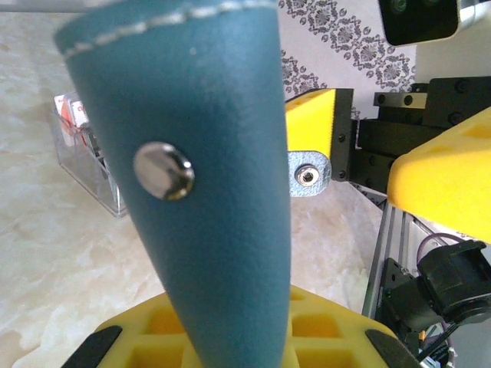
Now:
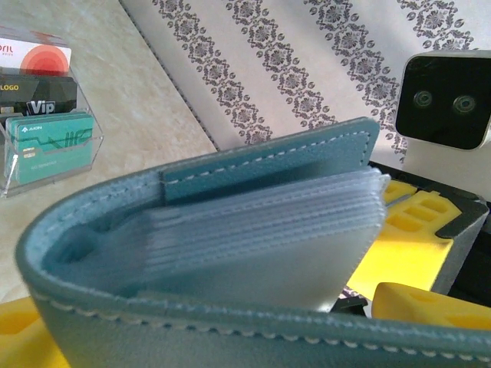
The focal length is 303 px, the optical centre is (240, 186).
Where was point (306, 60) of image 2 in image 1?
[353, 7]
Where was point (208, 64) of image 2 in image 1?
hidden
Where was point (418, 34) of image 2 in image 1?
out of view
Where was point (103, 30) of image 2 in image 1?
hidden
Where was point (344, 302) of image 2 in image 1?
[456, 250]
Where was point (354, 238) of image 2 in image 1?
moved
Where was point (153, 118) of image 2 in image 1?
hidden
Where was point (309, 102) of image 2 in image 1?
[369, 49]
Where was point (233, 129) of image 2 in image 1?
hidden
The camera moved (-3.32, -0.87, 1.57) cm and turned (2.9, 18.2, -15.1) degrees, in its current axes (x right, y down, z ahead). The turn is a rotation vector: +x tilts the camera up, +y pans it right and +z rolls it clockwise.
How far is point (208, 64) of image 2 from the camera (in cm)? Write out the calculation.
Match in image 1: hidden, so can't triangulate
Depth ≈ 68.8 cm
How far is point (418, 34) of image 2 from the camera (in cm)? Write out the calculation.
Match in image 1: out of view, so can't triangulate
Depth ≈ 55.4 cm
